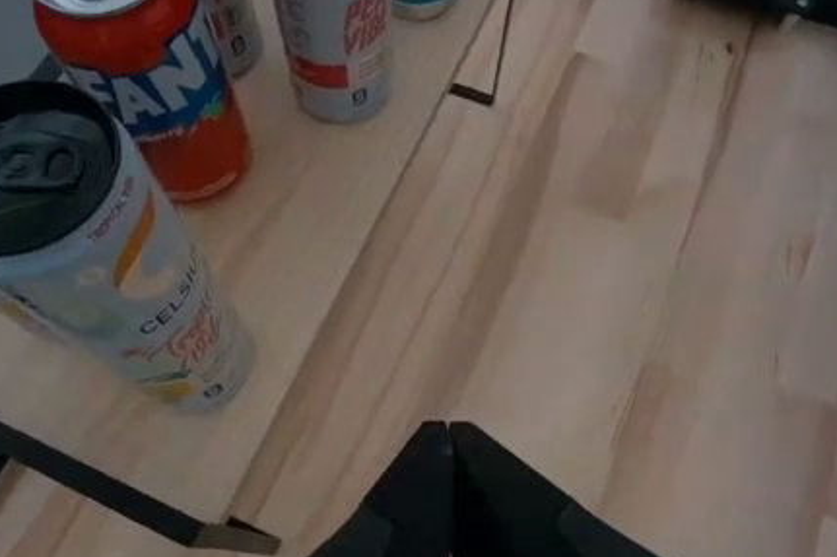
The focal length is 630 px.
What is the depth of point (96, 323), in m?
0.19
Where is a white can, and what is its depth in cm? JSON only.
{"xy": [333, 20], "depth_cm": 28.4}
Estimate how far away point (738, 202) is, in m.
0.50
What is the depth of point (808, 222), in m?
0.49
